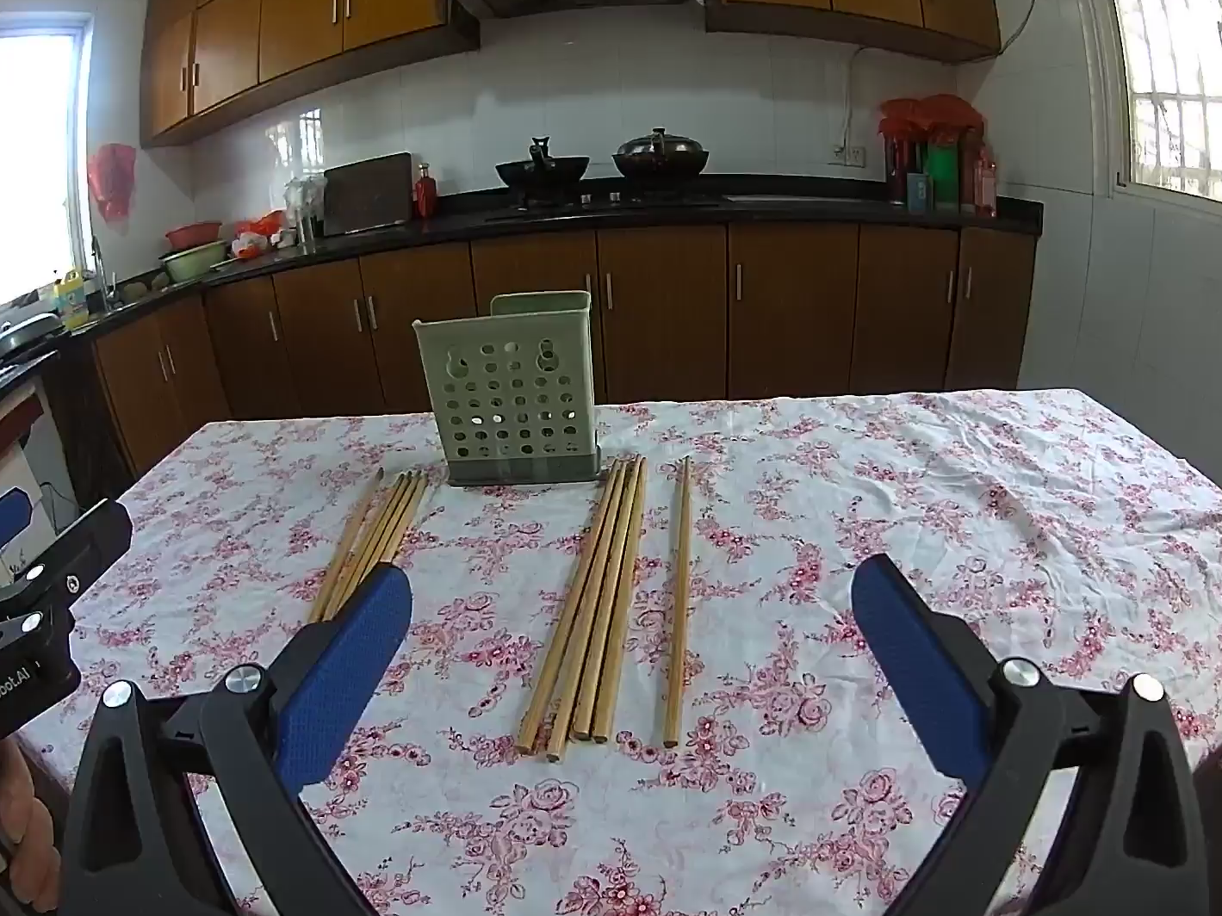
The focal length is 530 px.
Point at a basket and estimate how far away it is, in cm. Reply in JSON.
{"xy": [511, 390], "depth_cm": 37.9}
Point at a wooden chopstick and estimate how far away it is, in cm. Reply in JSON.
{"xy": [612, 665], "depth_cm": 24.6}
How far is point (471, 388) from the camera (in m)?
0.38
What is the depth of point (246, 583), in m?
0.29
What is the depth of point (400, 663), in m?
0.24
